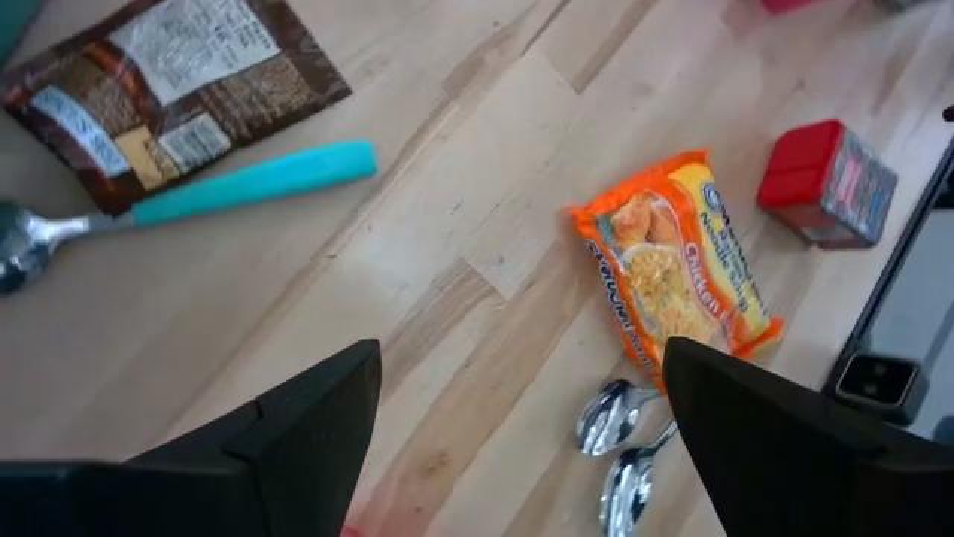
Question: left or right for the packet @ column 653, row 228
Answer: It's right for the packet @ column 653, row 228.

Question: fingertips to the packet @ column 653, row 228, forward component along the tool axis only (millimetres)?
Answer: Looks like 185 mm.

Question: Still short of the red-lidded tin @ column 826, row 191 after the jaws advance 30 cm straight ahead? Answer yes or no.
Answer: no

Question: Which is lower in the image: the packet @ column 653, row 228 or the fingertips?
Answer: The fingertips are lower in the image.

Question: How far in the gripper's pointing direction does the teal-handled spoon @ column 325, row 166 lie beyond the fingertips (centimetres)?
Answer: About 13.9 cm along the axis.

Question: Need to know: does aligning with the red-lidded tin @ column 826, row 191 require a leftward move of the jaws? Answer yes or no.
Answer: no

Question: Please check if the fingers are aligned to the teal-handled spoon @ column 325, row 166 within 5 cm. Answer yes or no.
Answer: no

